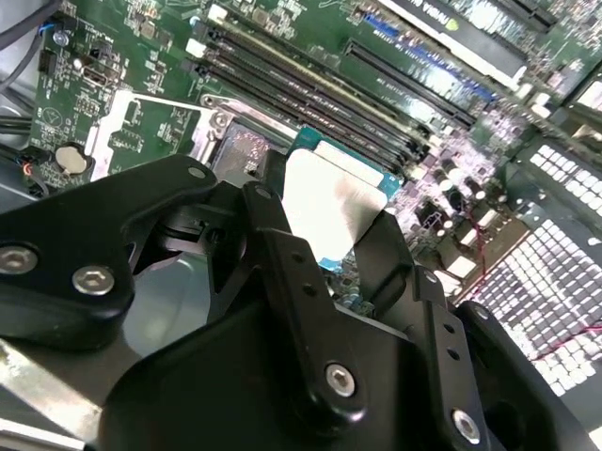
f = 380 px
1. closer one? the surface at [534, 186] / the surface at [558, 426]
the surface at [558, 426]
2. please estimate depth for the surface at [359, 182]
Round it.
about 14 centimetres
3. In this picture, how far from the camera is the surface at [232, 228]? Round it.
about 11 centimetres
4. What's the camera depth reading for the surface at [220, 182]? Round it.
about 11 centimetres
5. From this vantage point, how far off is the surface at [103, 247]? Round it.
about 7 centimetres
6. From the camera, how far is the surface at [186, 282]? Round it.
about 27 centimetres
